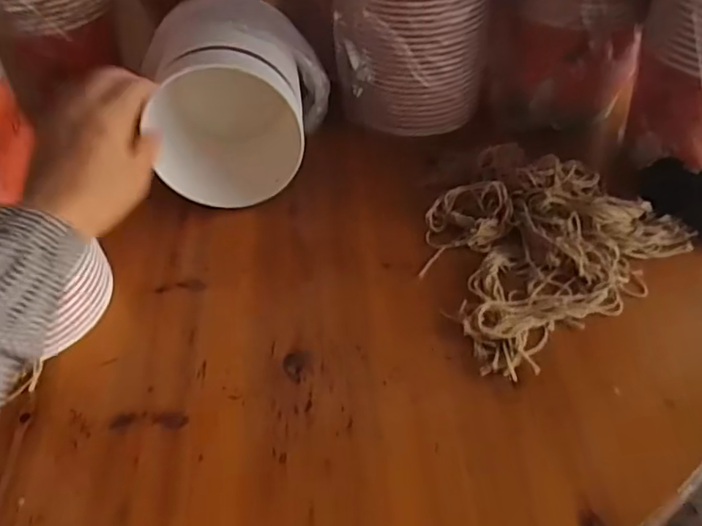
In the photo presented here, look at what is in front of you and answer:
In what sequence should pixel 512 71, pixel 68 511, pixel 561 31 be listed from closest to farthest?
pixel 68 511
pixel 561 31
pixel 512 71

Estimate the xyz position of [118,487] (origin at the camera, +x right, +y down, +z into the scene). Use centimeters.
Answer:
(-17.3, 16.8, 40.8)

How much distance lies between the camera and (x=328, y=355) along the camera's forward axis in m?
0.491

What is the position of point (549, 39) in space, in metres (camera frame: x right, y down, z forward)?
(0.209, -0.237, 0.616)

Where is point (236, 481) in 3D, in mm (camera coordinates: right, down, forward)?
(-86, 163, 414)

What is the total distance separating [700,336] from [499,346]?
0.540 ft

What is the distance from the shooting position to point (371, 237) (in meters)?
0.604

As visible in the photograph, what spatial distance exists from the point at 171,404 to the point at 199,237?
0.204 meters

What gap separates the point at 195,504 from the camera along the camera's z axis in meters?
0.401

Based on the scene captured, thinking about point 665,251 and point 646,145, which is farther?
point 646,145

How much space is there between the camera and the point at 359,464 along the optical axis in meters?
0.419

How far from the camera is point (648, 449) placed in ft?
1.389

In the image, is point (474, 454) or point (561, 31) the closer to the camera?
point (474, 454)

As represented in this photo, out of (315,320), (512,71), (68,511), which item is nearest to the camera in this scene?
(68,511)

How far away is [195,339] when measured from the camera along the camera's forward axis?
0.508 meters

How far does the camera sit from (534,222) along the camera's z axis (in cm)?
57.7

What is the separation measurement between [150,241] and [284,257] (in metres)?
0.145

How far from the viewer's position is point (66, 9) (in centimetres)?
66.8

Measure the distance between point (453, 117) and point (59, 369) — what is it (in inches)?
20.40

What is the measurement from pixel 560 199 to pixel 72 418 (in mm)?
503

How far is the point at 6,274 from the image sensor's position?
0.281 m

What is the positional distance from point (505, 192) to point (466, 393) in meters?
0.233

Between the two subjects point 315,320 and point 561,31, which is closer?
point 315,320
